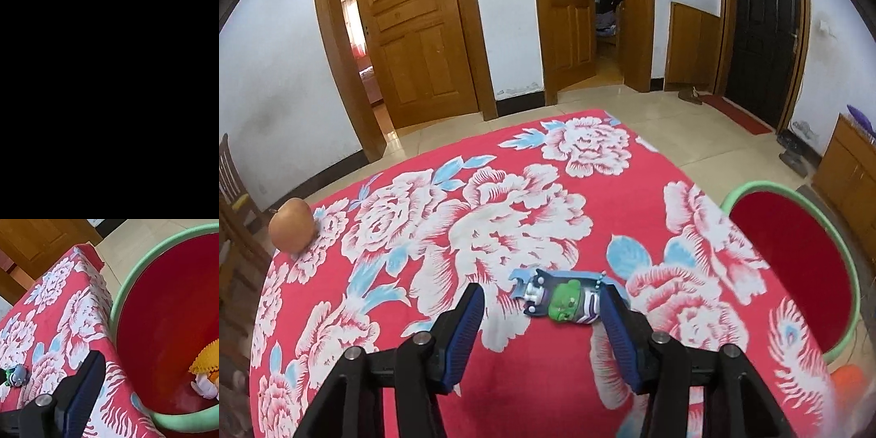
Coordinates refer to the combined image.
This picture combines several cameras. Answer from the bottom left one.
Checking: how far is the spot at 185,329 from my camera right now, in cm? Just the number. 38.9
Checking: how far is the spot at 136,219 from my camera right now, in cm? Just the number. 168.2
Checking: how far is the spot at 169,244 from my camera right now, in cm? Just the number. 29.7
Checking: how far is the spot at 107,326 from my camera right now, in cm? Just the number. 27.9
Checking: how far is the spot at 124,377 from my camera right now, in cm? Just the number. 21.2
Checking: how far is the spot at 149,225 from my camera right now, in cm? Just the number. 151.2
